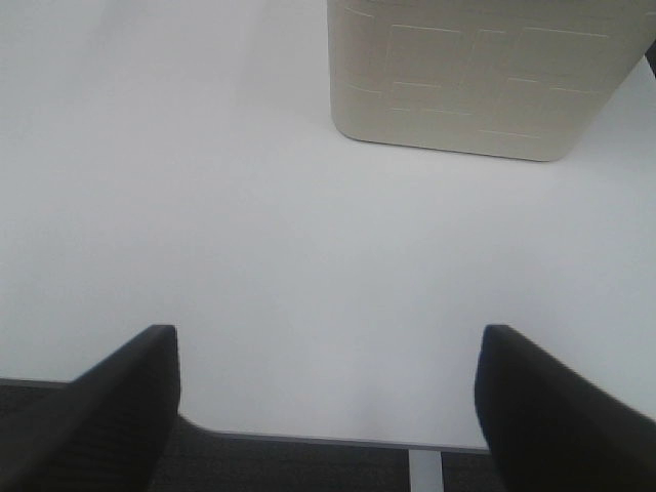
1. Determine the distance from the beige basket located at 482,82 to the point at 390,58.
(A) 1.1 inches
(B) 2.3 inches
B
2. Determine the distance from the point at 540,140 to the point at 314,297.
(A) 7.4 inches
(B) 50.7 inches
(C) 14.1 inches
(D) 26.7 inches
A
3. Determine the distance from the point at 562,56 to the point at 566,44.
0.3 inches.
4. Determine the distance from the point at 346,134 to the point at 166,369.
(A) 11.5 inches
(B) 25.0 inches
A
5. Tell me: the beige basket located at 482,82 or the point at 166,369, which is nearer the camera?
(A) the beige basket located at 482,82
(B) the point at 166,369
B
